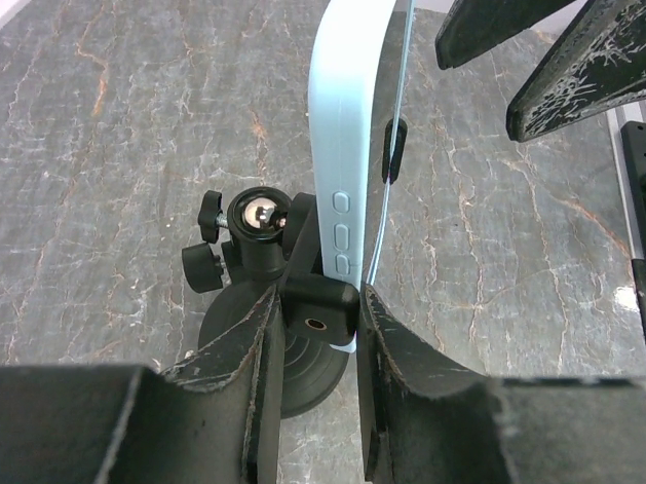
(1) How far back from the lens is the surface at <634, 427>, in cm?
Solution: 3.1 centimeters
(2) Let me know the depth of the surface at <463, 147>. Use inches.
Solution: 16.3 inches
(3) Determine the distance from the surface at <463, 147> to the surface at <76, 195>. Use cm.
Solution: 37.6 centimeters
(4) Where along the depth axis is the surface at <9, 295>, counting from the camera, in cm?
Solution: 31.5 centimeters
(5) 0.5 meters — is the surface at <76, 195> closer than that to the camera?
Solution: yes
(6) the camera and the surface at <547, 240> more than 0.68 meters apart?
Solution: no
